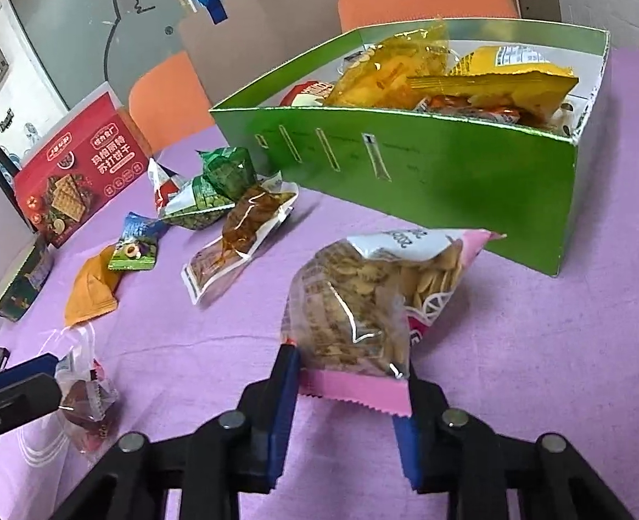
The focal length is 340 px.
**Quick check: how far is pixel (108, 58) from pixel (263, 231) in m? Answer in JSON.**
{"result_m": 1.363}

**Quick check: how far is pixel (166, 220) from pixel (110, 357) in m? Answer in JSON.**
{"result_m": 0.110}

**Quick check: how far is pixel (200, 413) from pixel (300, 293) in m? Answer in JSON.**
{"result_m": 0.087}

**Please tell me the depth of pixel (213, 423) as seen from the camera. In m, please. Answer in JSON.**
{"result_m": 0.075}

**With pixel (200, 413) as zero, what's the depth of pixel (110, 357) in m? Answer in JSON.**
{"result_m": 0.056}

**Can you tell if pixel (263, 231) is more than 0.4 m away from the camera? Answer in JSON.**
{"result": false}

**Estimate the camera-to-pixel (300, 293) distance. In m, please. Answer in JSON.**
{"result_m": 0.118}

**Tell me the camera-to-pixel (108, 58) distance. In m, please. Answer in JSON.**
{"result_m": 0.966}

